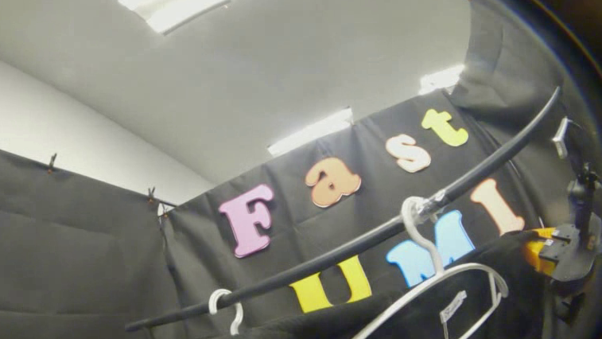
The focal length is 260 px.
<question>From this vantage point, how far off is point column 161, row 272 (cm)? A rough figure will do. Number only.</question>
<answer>94</answer>
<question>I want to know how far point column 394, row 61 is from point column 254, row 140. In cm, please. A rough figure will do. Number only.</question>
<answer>189</answer>
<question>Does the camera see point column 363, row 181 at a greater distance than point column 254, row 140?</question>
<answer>no</answer>
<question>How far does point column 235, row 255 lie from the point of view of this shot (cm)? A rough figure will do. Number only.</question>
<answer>104</answer>
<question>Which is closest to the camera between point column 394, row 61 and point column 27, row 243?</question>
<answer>point column 27, row 243</answer>
